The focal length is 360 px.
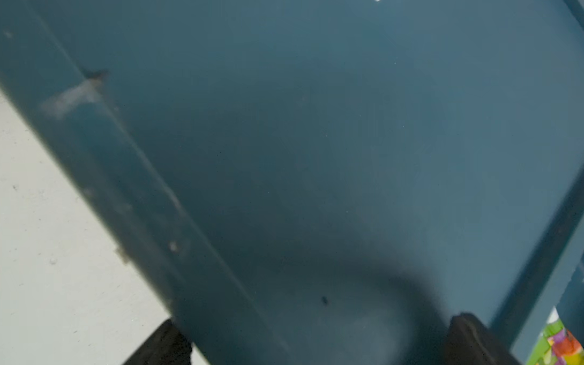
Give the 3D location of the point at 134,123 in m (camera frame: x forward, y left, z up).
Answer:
(0.084, 0.035, 0.013)

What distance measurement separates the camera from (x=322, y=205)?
0.097 metres

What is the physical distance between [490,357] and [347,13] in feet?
0.300

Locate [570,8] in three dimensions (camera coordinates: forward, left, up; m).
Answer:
(0.140, -0.123, 0.071)

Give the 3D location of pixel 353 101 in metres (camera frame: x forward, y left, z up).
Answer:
(0.103, -0.018, 0.023)

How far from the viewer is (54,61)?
7.5cm

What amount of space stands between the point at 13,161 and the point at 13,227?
0.137 feet

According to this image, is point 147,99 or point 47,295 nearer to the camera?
point 147,99

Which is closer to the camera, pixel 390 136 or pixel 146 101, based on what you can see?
pixel 146 101

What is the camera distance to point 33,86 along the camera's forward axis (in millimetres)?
74

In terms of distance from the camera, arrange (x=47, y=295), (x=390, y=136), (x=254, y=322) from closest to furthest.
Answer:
(x=254, y=322), (x=390, y=136), (x=47, y=295)

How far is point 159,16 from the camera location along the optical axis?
0.087 m

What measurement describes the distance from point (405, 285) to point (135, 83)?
8.5 cm

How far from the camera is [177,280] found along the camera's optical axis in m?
0.079

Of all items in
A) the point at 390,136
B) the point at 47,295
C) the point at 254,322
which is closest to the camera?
the point at 254,322

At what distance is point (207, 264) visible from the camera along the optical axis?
3.19 inches

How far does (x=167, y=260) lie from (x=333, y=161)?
0.046 meters

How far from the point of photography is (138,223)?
78 mm

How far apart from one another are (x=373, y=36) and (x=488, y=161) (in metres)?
0.055

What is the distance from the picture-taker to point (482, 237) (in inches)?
4.36

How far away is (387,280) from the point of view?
0.101m

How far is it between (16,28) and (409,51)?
0.102m

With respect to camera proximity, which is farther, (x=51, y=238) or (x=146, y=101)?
(x=51, y=238)
